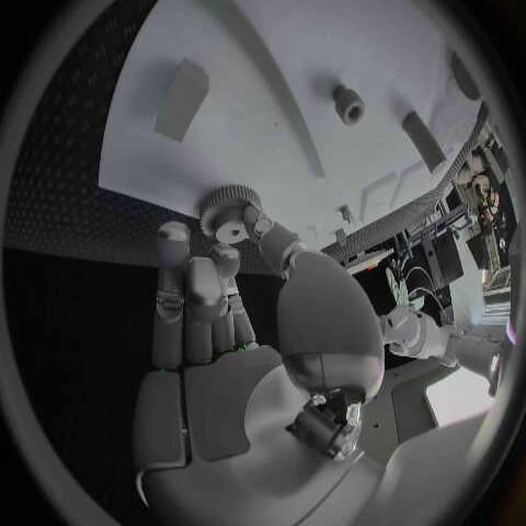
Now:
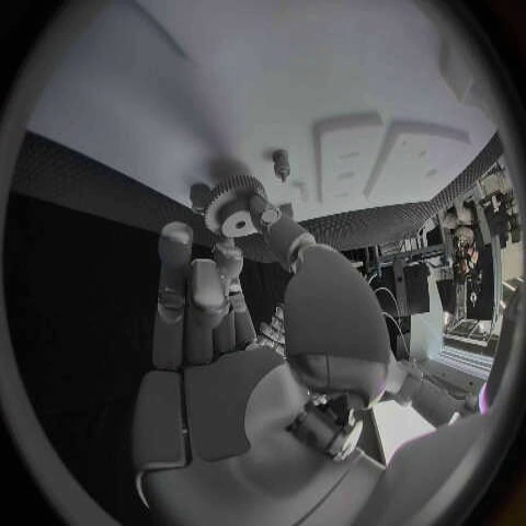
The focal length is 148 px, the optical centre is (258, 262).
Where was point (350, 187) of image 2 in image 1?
[380, 207]
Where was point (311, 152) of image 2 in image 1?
[360, 199]
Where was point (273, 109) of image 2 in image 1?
[346, 188]
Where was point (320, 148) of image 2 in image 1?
[366, 198]
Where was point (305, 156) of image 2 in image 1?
[356, 202]
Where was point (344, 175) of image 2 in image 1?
[377, 204]
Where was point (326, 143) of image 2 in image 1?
[369, 195]
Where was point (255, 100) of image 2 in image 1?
[340, 187]
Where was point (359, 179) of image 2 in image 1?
[386, 201]
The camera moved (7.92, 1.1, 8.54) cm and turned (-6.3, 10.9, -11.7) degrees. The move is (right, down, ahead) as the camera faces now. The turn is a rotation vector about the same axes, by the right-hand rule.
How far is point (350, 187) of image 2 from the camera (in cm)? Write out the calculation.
Match in image 1: (380, 207)
Lens distortion: too large to triangulate
Estimated depth ~ 14.9 cm
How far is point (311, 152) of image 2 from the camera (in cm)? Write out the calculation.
Match in image 1: (360, 199)
Lens distortion: too large to triangulate
Estimated depth ~ 11.0 cm
